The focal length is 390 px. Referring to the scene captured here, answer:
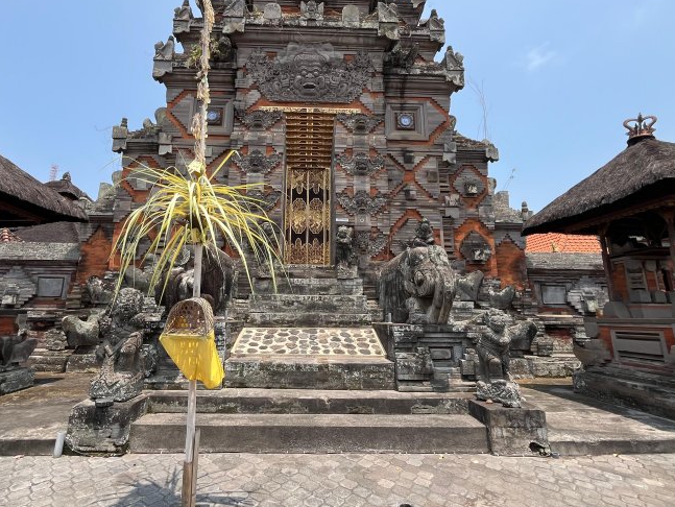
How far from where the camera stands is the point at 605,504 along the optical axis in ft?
13.3

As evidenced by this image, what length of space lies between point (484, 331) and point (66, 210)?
934 cm

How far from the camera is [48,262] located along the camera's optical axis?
11.8m

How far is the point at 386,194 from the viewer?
39.4 feet

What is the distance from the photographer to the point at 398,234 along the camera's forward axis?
40.4 ft

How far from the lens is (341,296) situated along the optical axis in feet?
29.6

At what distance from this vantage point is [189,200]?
9.85 feet

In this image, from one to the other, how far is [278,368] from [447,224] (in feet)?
28.9

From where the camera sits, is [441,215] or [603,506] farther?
[441,215]

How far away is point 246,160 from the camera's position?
11.6m

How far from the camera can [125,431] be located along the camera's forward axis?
482 centimetres

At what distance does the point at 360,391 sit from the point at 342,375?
365 mm

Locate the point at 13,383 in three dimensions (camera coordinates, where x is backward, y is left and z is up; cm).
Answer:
(-804, 689, -274)

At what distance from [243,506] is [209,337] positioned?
1769mm

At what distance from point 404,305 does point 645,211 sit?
551 cm

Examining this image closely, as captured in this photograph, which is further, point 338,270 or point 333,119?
point 333,119

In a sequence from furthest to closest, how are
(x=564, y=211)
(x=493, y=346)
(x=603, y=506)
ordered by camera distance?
1. (x=564, y=211)
2. (x=493, y=346)
3. (x=603, y=506)

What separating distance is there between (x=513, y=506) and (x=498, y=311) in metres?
2.82

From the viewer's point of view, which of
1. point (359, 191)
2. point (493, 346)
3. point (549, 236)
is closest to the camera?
point (493, 346)

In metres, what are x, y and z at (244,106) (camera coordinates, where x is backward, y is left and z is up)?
(-11.81, 2.95, 4.64)

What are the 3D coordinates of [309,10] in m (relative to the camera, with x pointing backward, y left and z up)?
(-12.33, 0.95, 8.05)

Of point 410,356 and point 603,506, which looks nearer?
point 603,506

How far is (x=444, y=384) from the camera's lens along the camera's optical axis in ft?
20.3
